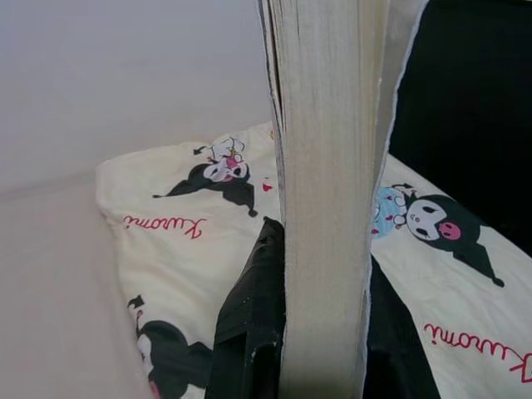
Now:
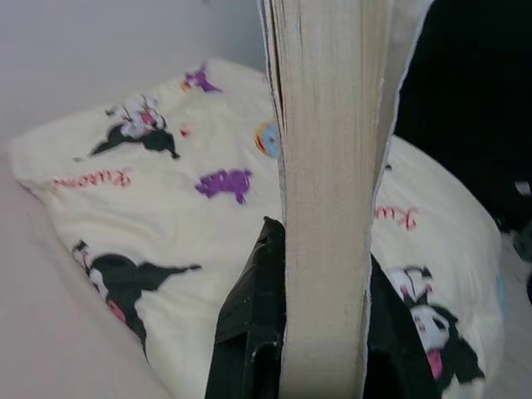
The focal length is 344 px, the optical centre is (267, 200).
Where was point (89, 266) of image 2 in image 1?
[140, 328]
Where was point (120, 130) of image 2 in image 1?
[203, 172]
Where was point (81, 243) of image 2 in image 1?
[139, 299]
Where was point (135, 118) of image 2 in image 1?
[219, 161]
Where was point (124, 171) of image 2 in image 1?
[197, 221]
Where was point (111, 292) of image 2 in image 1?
[156, 372]
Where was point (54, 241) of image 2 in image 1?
[114, 283]
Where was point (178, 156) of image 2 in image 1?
[256, 214]
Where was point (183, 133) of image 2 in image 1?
[264, 187]
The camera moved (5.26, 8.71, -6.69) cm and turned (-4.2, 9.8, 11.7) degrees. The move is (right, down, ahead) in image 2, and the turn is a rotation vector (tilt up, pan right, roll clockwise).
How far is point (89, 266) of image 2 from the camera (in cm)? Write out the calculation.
Match in image 1: (140, 328)
Lens distortion: small
With the camera's turn undone = (140, 328) rotated by (4.2, -9.8, -11.7) degrees = (102, 338)
Shift in y = 338 - 266 = 72 px
Pixels from centre = 338 - 200 = 138 px
Depth = (focal length × move down - pixels from centre × move ahead) / shift = (344 × 8.71 - 138 × (-6.69)) / 72 = (2996.24 - (-923.22)) / 72 = 3919.46 / 72 = 54.4 cm
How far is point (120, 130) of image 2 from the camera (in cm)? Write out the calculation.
Match in image 1: (203, 172)
Lens distortion: small
With the camera's turn undone = (203, 172) rotated by (4.2, -9.8, -11.7) degrees = (132, 165)
Shift in y = 165 - 130 = 35 px
Pixels from centre = 165 - 200 = -35 px
Depth = (focal length × move down - pixels from centre × move ahead) / shift = (344 × 8.71 - (-35) × (-6.69)) / 35 = (2996.24 - 234.15) / 35 = 2762.09 / 35 = 78.9 cm
